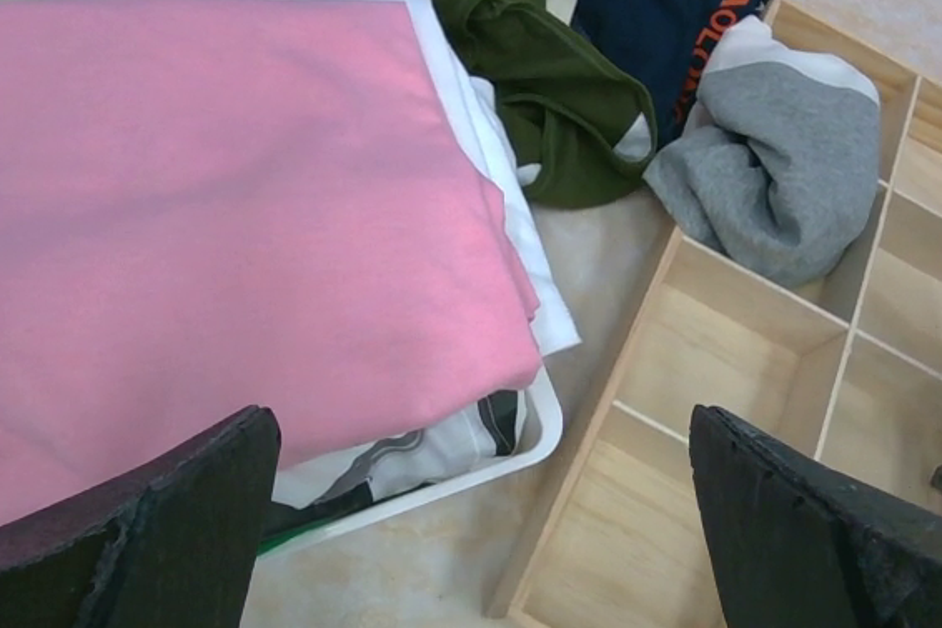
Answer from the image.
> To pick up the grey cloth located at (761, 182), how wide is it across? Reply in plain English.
103 millimetres or so.
